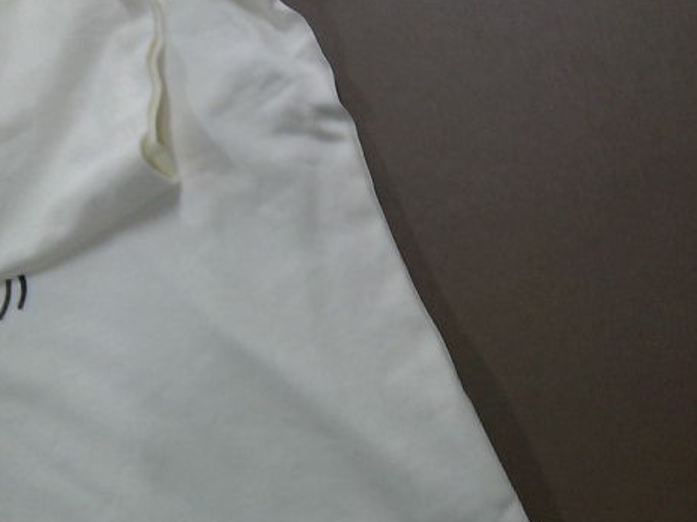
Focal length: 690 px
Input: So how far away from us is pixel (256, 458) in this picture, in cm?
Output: 25.0 cm
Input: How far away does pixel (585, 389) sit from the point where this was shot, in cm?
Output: 21.9 cm
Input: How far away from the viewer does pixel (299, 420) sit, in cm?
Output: 24.6 cm
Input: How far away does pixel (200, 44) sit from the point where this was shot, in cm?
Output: 27.9 cm
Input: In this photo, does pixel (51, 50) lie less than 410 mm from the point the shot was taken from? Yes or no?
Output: yes
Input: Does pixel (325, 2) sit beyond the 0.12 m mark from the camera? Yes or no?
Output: yes
